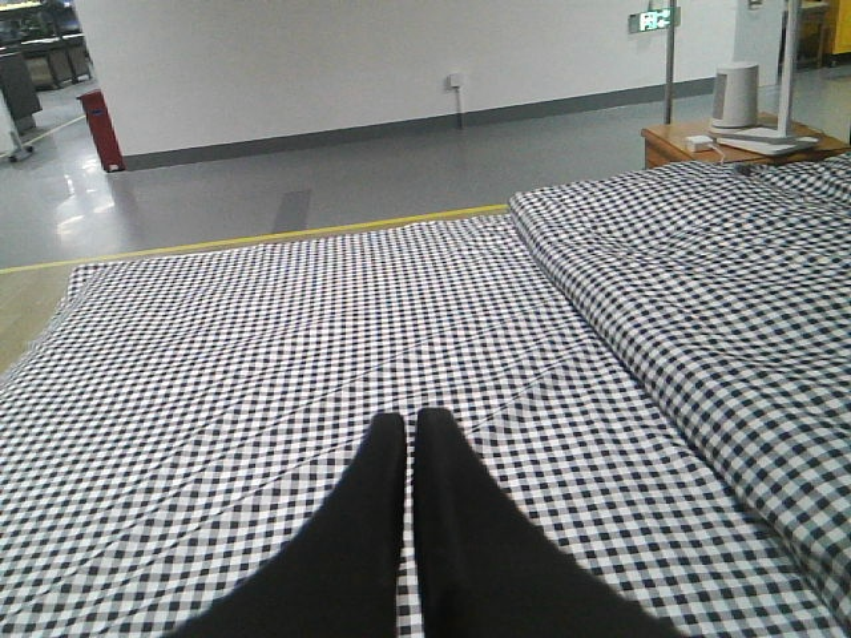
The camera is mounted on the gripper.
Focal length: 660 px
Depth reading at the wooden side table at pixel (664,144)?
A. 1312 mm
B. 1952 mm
B

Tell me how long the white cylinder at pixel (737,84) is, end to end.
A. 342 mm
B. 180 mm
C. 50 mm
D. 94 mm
B

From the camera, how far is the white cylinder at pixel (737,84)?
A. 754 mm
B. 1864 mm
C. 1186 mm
B

